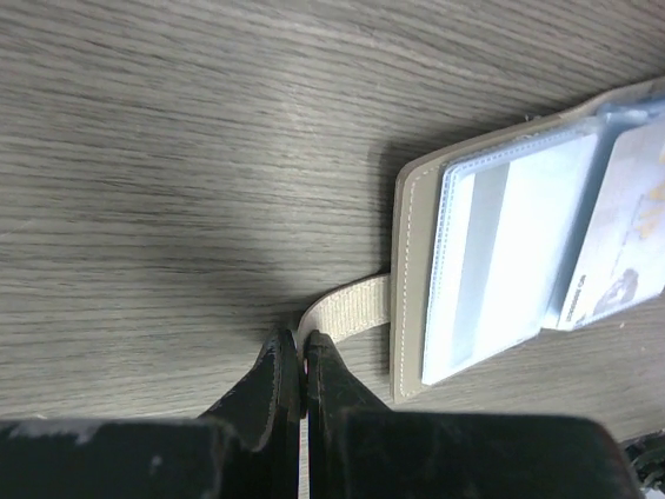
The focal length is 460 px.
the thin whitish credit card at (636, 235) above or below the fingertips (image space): above
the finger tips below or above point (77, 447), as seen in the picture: above
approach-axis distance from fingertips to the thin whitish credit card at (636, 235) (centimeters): 4.4
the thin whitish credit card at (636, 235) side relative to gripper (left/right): right
